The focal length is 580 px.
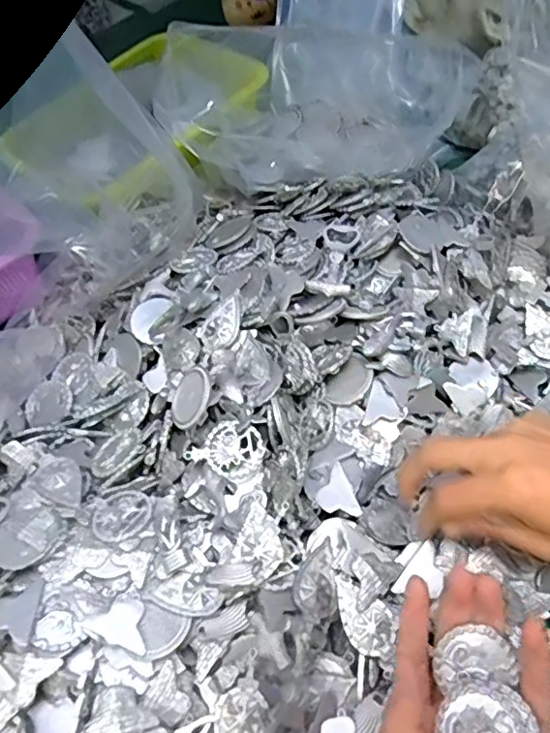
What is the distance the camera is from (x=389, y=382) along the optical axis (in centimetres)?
39.9

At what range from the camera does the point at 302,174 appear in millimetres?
503

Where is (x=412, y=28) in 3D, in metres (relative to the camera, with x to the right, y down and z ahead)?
(0.151, -0.370, 0.616)

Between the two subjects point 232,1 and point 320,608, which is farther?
point 232,1

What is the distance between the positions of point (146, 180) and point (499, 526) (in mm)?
448

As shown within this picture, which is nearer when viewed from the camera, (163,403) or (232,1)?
(163,403)

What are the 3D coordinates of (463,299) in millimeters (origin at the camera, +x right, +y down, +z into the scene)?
(148, -53, 447)

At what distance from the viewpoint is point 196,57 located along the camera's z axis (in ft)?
2.181

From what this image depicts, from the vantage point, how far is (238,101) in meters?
0.661

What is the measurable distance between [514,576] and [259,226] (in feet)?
1.048

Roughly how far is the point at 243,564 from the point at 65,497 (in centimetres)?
11.6

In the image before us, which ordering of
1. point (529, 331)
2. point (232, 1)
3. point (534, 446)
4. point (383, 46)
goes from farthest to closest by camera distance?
1. point (232, 1)
2. point (383, 46)
3. point (529, 331)
4. point (534, 446)

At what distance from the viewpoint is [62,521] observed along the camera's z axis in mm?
351

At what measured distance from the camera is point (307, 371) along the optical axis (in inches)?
15.04

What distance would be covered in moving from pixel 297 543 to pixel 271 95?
51.3cm

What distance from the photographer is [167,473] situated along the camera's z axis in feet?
1.194

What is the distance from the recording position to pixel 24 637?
306mm

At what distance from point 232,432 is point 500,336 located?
21.2 centimetres

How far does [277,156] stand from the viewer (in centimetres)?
53.4

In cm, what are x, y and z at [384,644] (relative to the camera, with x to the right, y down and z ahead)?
(6.0, 15.0, 31.8)

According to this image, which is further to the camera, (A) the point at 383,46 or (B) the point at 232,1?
(B) the point at 232,1

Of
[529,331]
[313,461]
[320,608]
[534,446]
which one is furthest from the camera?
[529,331]

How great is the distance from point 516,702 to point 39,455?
11.79 inches
